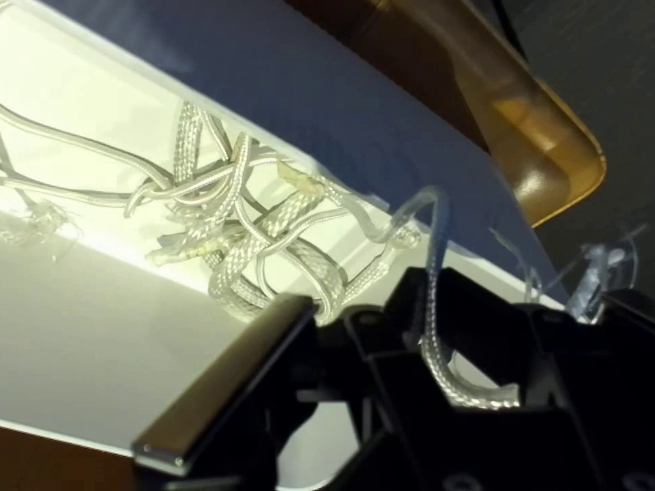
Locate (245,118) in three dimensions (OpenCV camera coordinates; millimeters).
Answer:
(-27, -43, 168)

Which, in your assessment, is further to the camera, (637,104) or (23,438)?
(637,104)

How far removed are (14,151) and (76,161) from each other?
0.142ft

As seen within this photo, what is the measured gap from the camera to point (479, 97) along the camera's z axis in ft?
1.161

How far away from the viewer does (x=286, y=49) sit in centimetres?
23.9

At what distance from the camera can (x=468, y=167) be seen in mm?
305

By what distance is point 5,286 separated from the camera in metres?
0.383

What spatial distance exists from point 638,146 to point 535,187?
1.089 m

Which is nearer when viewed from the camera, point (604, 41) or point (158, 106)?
point (158, 106)

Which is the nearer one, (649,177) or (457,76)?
(457,76)

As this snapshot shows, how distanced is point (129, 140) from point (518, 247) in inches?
10.75

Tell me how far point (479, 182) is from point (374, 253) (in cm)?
14.5

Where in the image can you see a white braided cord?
(437, 238)

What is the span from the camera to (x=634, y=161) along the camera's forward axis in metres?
1.292

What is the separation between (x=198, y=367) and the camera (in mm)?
439

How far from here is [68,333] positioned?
0.394 meters

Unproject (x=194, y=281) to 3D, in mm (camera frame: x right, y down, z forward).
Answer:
(-122, 33, 462)

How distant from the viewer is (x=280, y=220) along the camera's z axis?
0.395 metres
